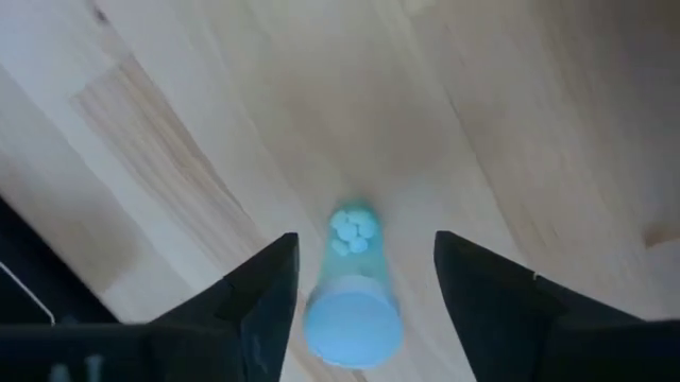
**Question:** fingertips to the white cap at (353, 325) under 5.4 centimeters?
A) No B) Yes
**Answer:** B

